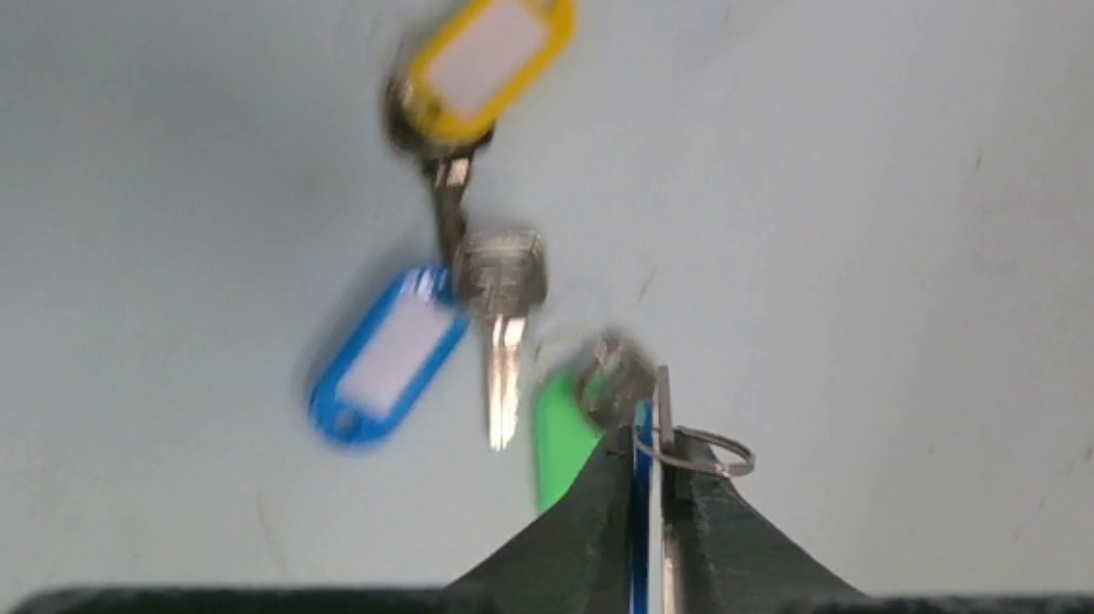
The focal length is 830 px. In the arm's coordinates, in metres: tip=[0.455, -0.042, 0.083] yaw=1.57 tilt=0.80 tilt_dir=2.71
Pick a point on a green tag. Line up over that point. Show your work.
Green tag: at (563, 437)
Going straight down, the gripper lands at: (546, 380)
Offset right in the picture ≈ 0.004 m
Offset up in the picture ≈ -0.015 m
Picture right, in the arm's axes = (cos(yaw), sin(yaw)) = (cos(1.57), sin(1.57)) = (0.001, 1.000)
Picture up, in the arm's axes = (-sin(yaw), cos(yaw)) = (-1.000, 0.001)
Move = offset right × picture right + offset up × picture up = 0.004 × (0.001, 1.000) + (-0.015) × (-1.000, 0.001) = (0.015, 0.004) m
New position = tip + move = (0.455, -0.042) + (0.015, 0.004) = (0.470, -0.038) m
Distance to move = √(0.015² + 0.004²) = 0.016 m
Already lined up (within 0.02 m)? 0.016 < 0.02, so yes
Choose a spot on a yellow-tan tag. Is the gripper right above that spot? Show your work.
Yellow-tan tag: at (482, 49)
Going straight down, the gripper lands at: (546, 380)
Offset right in the picture ≈ -0.015 m
Offset up in the picture ≈ 0.081 m
Picture right, in the arm's axes = (cos(yaw), sin(yaw)) = (cos(1.57), sin(1.57)) = (0.001, 1.000)
Picture up, in the arm's axes = (-sin(yaw), cos(yaw)) = (-1.000, 0.001)
Move = offset right × picture right + offset up × picture up = -0.015 × (0.001, 1.000) + 0.081 × (-1.000, 0.001) = (-0.081, -0.015) m
New position = tip + move = (0.455, -0.042) + (-0.081, -0.015) = (0.374, -0.057) m
Distance to move = √((-0.081)² + (-0.015)²) = 0.082 m
Lined up (within 0.02 m)? 0.082 ≥ 0.02, so no
